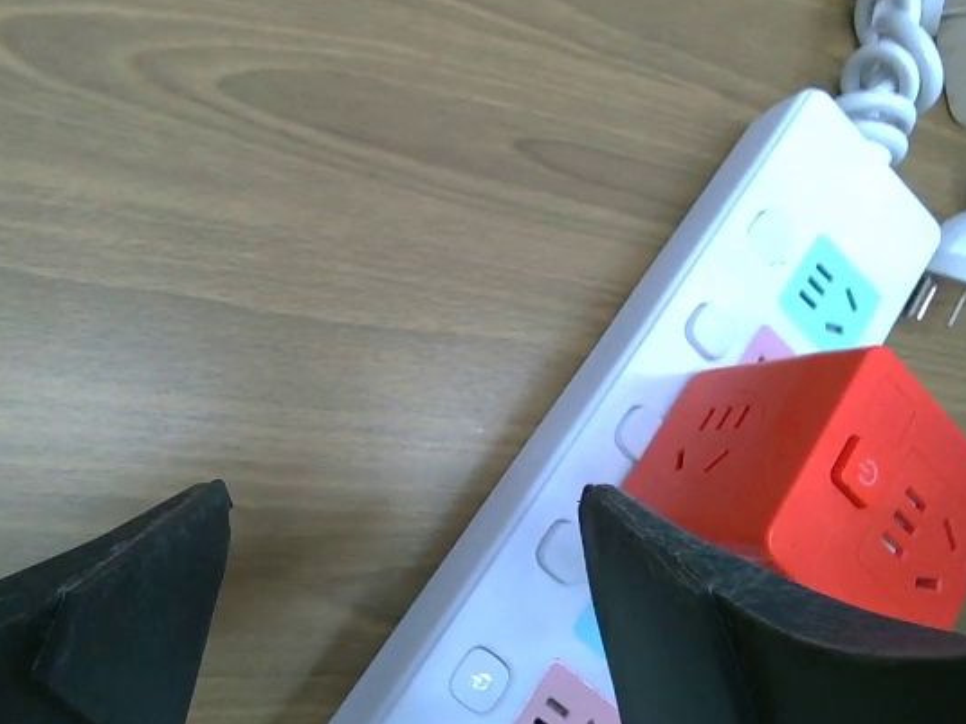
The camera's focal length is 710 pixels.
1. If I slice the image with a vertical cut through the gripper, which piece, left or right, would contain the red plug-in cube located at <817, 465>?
Right
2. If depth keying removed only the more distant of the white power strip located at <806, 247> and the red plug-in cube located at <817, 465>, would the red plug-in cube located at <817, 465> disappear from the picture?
No
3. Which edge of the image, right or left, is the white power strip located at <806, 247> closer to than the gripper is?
Right
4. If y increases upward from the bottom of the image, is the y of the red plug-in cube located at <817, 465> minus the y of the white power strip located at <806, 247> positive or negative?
Negative
